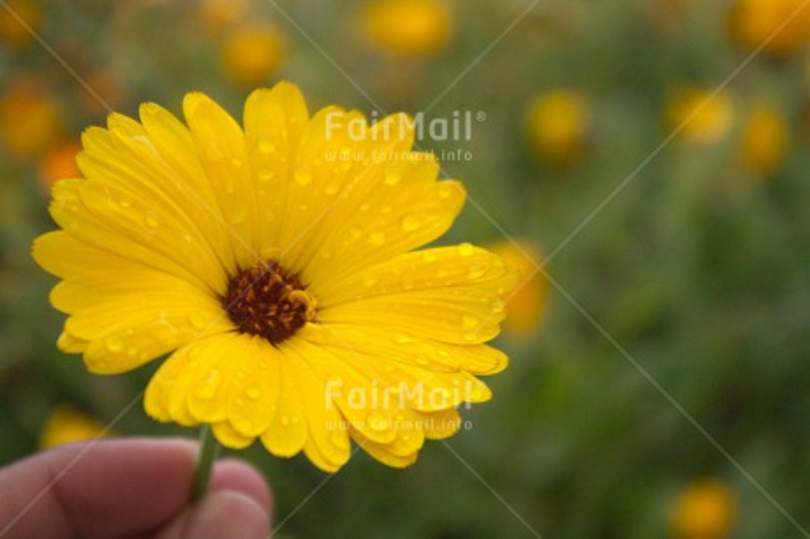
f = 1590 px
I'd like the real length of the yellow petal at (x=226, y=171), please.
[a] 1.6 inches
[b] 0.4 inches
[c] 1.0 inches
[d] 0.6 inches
c
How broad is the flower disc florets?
0.5 inches
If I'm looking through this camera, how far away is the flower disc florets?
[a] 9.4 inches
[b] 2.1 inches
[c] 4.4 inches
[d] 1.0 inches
a
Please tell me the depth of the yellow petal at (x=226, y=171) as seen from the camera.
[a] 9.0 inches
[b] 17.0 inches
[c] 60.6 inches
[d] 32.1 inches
a
